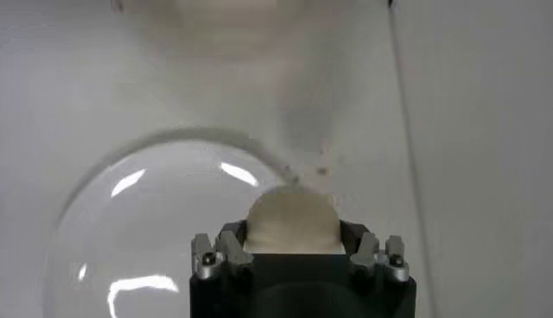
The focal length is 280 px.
point column 368, row 35 camera distance: 0.427 meters.
z offset point column 269, row 38 from the glossy plate near column 129, row 233: 0.063 meters.
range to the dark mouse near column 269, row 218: Not in view.
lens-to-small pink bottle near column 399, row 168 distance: Small pink bottle not found.
